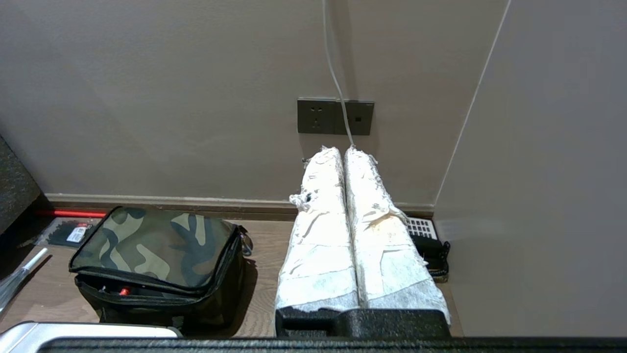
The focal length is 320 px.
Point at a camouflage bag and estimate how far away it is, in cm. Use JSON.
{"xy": [156, 243], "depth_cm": 70.4}
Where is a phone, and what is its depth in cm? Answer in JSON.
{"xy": [429, 243], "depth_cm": 85.4}
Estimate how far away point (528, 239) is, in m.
0.533
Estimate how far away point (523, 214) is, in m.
0.545
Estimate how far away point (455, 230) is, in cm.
81.7
